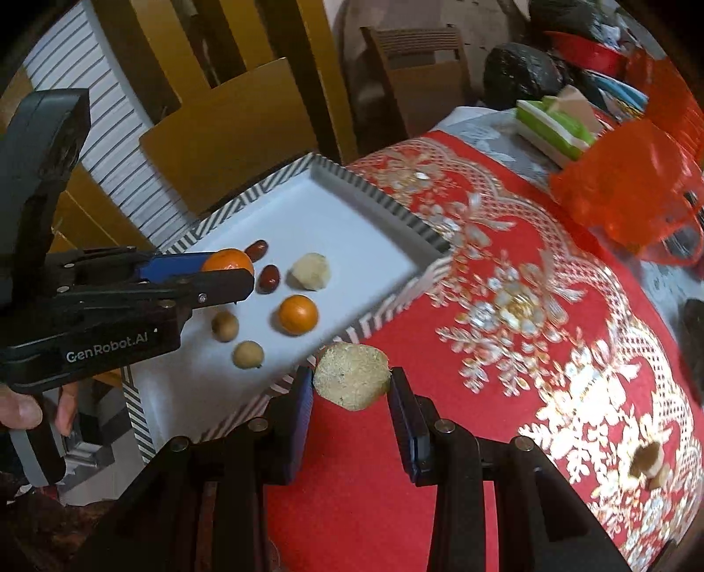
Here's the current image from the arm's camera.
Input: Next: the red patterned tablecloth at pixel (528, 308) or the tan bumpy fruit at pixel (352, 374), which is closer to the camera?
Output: The tan bumpy fruit
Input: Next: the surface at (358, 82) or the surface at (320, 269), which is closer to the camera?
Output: The surface at (320, 269)
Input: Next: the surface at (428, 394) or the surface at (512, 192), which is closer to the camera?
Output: The surface at (428, 394)
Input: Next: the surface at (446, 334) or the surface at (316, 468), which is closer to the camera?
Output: The surface at (316, 468)
